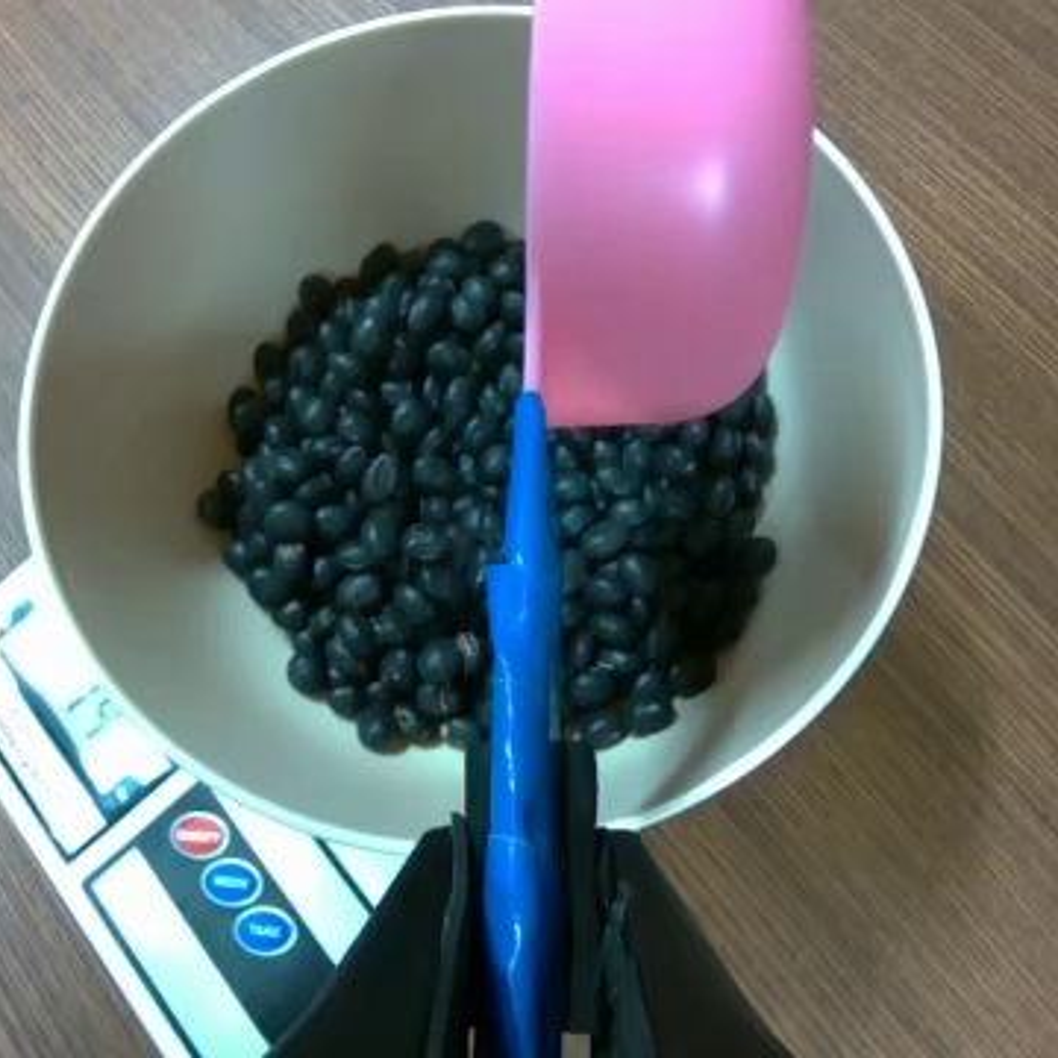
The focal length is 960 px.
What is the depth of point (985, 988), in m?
0.233
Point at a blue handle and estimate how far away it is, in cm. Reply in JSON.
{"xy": [524, 912], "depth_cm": 7.8}
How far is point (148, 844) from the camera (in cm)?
23.5
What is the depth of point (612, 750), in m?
0.200
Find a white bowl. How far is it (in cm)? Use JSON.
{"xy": [354, 148], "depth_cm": 21.7}
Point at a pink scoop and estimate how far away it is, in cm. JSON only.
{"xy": [674, 77], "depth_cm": 10.4}
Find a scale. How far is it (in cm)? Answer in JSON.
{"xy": [216, 900], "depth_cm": 23.0}
